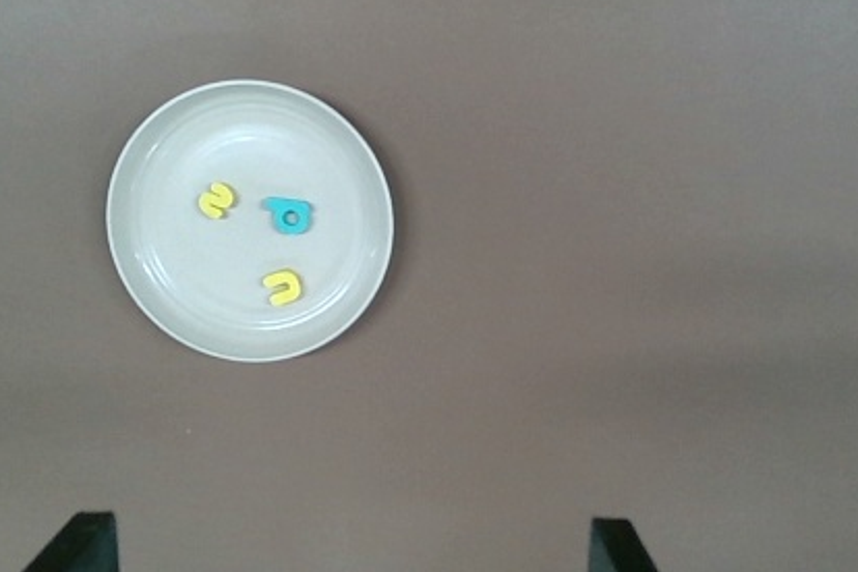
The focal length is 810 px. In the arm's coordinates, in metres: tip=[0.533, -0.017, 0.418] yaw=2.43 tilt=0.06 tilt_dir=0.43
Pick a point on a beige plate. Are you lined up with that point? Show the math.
Beige plate: pixel (160, 260)
Spot straight below the gripper: (407, 225)
Gap right in the picture ≈ -0.177 m
Gap up in the picture ≈ -0.022 m
Picture right, in the arm's axes = (cos(yaw), sin(yaw)) = (cos(2.43), sin(2.43)) = (-0.757, 0.653)
Picture up, in the arm's axes = (-sin(yaw), cos(yaw)) = (-0.653, -0.757)
Move = gap right · picture right + gap up · picture up = -0.177 · (-0.757, 0.653) + (-0.022) · (-0.653, -0.757) = (0.148, -0.099) m
New position = tip + move = (0.533, -0.017) + (0.148, -0.099) = (0.681, -0.116) m
Length of the move = √(0.148² + (-0.099)²) = 0.178 m
Lined up (within 0.02 m)? 0.178 ≥ 0.02, so no
